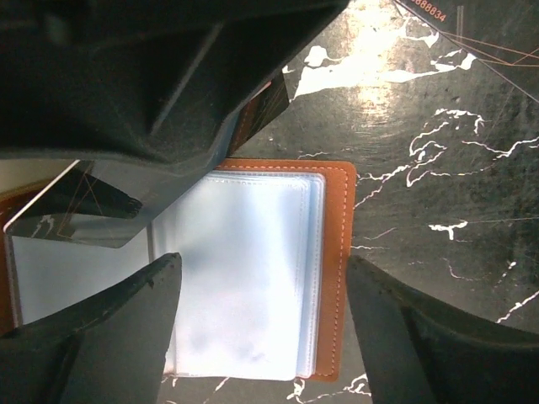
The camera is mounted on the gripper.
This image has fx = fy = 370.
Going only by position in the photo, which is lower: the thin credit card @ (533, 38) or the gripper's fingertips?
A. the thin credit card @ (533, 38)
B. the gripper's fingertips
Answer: B.
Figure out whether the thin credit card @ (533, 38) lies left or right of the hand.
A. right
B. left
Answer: A.
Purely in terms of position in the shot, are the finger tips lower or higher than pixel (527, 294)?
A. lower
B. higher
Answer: B.
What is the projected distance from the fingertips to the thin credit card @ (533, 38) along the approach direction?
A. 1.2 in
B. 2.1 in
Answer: B.
